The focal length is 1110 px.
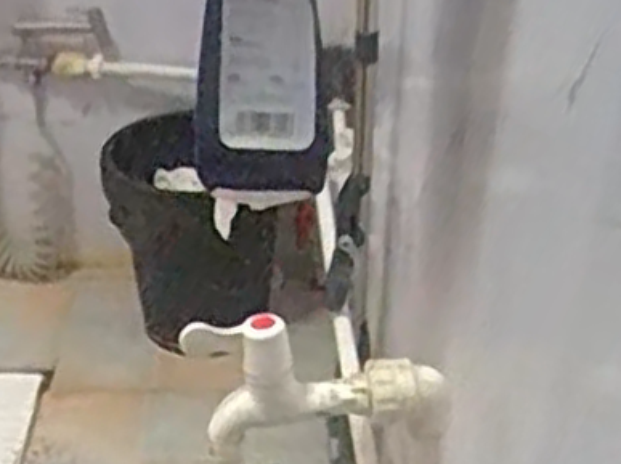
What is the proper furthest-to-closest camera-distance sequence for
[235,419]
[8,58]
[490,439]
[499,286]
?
[8,58]
[499,286]
[490,439]
[235,419]

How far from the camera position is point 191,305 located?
5.388 feet

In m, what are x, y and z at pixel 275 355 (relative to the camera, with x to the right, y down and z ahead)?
(-0.020, 0.070, 0.624)

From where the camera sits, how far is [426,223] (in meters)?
1.076

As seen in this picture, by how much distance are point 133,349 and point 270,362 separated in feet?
3.559

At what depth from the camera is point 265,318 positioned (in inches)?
23.90

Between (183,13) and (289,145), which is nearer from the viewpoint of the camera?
(289,145)

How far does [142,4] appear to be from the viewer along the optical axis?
155.5cm

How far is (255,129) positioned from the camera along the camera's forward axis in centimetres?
75.1

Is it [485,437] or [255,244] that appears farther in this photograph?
[255,244]

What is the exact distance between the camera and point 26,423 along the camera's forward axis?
1492mm

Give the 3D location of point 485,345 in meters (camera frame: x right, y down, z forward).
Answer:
(0.170, 0.111, 1.067)

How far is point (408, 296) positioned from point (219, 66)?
1.548 feet

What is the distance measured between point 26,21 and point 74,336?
0.475 metres

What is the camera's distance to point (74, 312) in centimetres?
172.9

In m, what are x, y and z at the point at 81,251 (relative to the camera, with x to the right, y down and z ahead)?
(-0.354, 0.030, 1.719)

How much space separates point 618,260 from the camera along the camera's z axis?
861 mm

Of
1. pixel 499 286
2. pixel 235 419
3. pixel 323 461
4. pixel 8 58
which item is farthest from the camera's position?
pixel 8 58

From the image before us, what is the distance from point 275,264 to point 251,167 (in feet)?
2.611

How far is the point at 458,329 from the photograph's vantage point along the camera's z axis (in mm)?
1090

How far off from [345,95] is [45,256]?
23.60 inches
